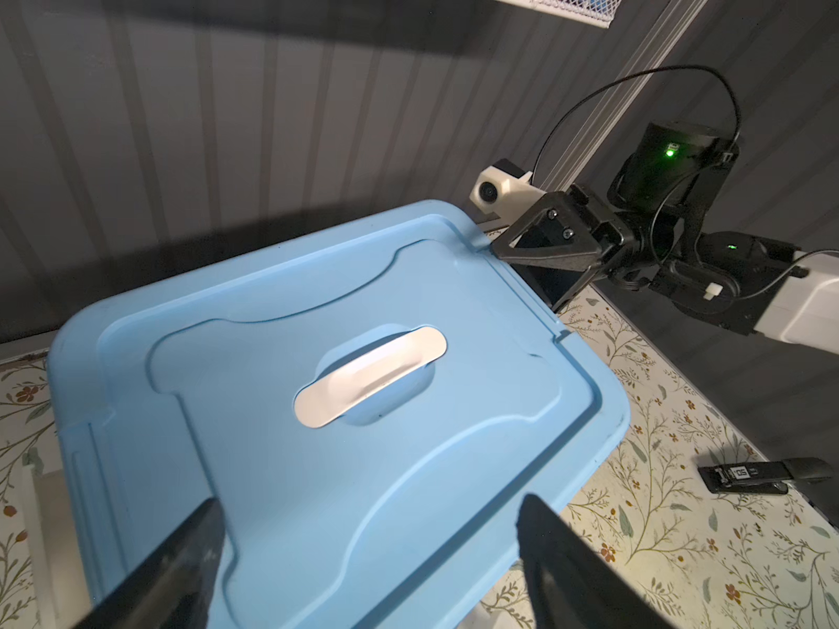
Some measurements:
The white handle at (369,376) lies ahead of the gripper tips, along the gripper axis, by 13.3 cm.
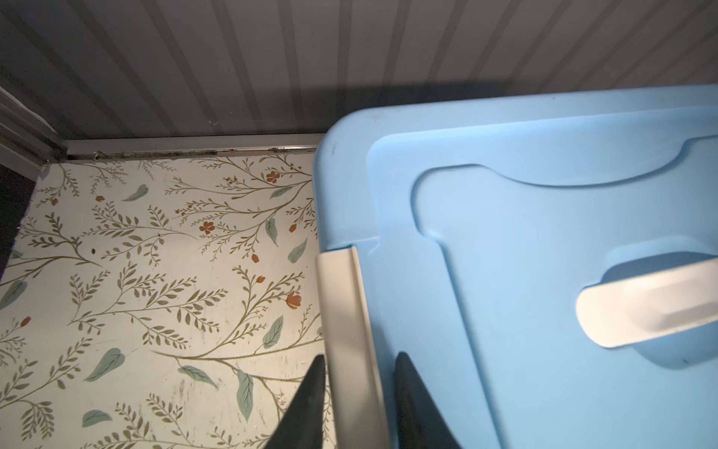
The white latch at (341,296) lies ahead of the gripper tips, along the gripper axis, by 1.7 cm.
